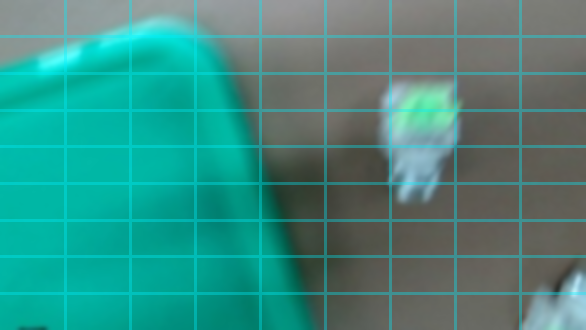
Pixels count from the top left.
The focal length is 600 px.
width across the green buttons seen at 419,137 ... 2 inches.
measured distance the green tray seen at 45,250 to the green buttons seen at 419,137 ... 9 inches.
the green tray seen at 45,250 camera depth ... 15 inches.
